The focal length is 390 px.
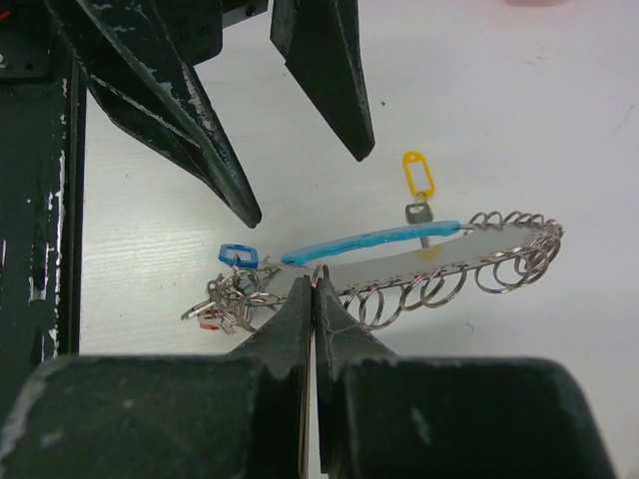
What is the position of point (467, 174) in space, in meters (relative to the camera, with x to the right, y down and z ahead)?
(0.140, -0.063, 0.368)

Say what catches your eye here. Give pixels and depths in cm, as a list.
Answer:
- yellow-tagged key (419, 182): 35.6 cm

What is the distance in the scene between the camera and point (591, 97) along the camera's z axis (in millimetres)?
416

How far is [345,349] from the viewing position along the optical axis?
81mm

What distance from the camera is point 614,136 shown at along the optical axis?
1.333 ft

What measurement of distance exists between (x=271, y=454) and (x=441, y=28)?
46.4 cm

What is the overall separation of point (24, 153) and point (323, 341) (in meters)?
0.34

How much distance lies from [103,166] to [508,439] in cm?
35.6

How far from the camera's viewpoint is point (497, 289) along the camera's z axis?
13.32 inches

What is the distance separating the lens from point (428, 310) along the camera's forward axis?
12.85 inches

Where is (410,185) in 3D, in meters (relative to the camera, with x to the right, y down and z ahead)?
(0.083, -0.051, 0.354)

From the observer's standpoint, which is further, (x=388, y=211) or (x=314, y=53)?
(x=388, y=211)

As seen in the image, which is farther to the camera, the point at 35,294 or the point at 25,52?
the point at 25,52

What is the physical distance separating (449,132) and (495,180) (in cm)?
6.4

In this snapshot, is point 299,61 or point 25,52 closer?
point 299,61

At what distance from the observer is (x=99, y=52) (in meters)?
0.13

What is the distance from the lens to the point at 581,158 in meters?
0.39

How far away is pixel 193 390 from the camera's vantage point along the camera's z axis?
0.105ft
